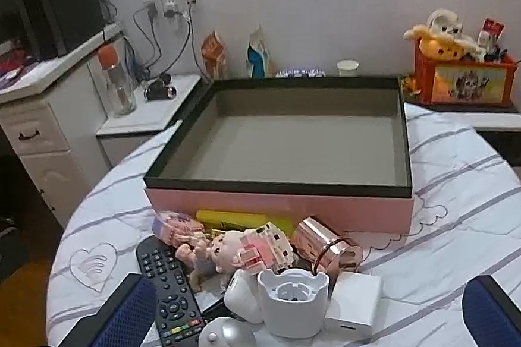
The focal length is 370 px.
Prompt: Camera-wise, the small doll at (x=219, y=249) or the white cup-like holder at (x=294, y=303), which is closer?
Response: It looks like the white cup-like holder is nearer.

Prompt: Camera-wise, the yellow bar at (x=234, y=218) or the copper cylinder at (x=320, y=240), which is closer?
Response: It looks like the copper cylinder is nearer.

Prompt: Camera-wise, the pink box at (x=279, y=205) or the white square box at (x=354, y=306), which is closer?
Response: It looks like the white square box is nearer.

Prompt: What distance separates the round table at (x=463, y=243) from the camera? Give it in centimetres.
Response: The camera is 33.6 cm from the round table at (x=463, y=243).

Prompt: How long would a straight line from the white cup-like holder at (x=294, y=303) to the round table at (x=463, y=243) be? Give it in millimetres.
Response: Around 182 mm, point to point.

